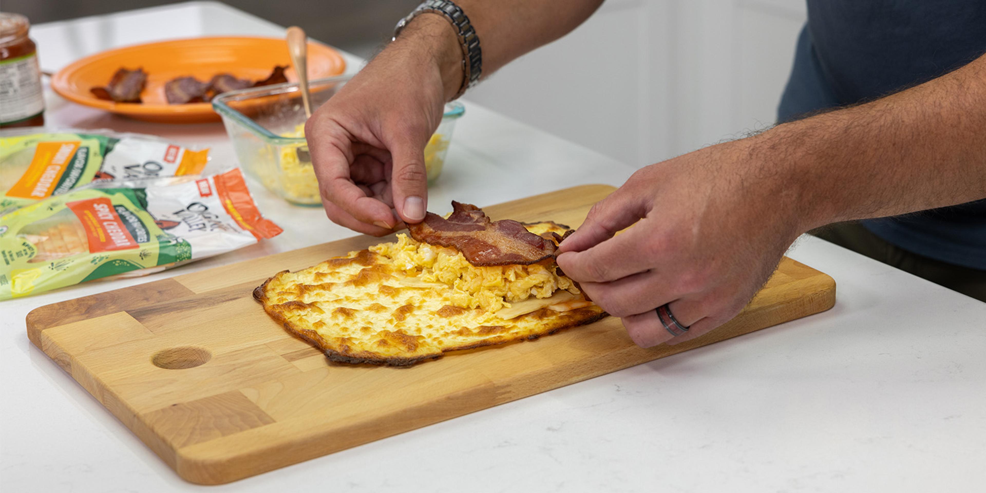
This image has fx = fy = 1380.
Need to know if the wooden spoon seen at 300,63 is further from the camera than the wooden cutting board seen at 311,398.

Yes.

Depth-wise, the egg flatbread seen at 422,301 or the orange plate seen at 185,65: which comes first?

egg flatbread

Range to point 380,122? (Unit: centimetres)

100.6

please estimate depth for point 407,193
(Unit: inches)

37.8

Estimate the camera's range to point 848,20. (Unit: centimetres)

112.1

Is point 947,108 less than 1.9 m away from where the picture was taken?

Yes.

